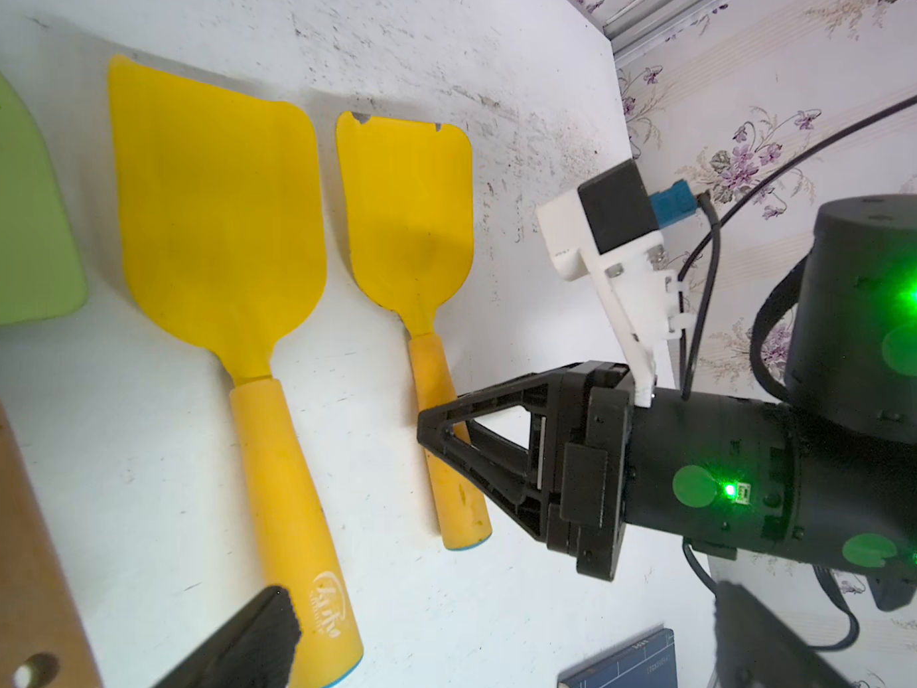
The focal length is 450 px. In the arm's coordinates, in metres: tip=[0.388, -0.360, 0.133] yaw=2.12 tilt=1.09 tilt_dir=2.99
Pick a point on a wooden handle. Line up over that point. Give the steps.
Wooden handle: at (5, 569)
Where the gripper would land: (288, 562)
Gap right in the picture ≈ -0.069 m
Gap up in the picture ≈ 0.006 m
Picture right, in the arm's axes = (cos(yaw), sin(yaw)) = (cos(2.12), sin(2.12)) = (-0.522, 0.853)
Picture up, in the arm's axes = (-sin(yaw), cos(yaw)) = (-0.853, -0.522)
Move = gap right * picture right + gap up * picture up = -0.069 * (-0.522, 0.853) + 0.006 * (-0.853, -0.522) = (0.031, -0.062) m
Goal = tip + move = (0.388, -0.360) + (0.031, -0.062) = (0.419, -0.422) m
Length of the move = sqrt(0.031^2 + (-0.062)^2) = 0.069 m
Lined up already (within 0.02 m)? 0.069 >= 0.02, so no
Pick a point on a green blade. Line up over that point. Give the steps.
Green blade: at (0, 237)
Where the gripper would land: (288, 562)
Gap right in the picture ≈ -0.086 m
Gap up in the picture ≈ 0.086 m
Picture right, in the arm's axes = (cos(yaw), sin(yaw)) = (cos(2.12), sin(2.12)) = (-0.522, 0.853)
Picture up, in the arm's axes = (-sin(yaw), cos(yaw)) = (-0.853, -0.522)
Move = gap right * picture right + gap up * picture up = -0.086 * (-0.522, 0.853) + 0.086 * (-0.853, -0.522) = (-0.028, -0.118) m
Goal = tip + move = (0.388, -0.360) + (-0.028, -0.118) = (0.360, -0.478) m
Length of the move = sqrt((-0.028)^2 + (-0.118)^2) = 0.121 m
Lined up already (within 0.02 m)? 0.121 >= 0.02, so no
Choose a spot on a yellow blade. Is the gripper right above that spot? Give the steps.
Yellow blade: at (213, 151)
Where the gripper would land: (288, 562)
Gap right in the picture ≈ -0.045 m
Gap up in the picture ≈ 0.131 m
Picture right, in the arm's axes = (cos(yaw), sin(yaw)) = (cos(2.12), sin(2.12)) = (-0.522, 0.853)
Picture up, in the arm's axes = (-sin(yaw), cos(yaw)) = (-0.853, -0.522)
Move = gap right * picture right + gap up * picture up = -0.045 * (-0.522, 0.853) + 0.131 * (-0.853, -0.522) = (-0.088, -0.107) m
Goal = tip + move = (0.388, -0.360) + (-0.088, -0.107) = (0.300, -0.467) m
Length of the move = sqrt((-0.088)^2 + (-0.107)^2) = 0.139 m
Lined up (within 0.02 m)? 0.139 >= 0.02, so no
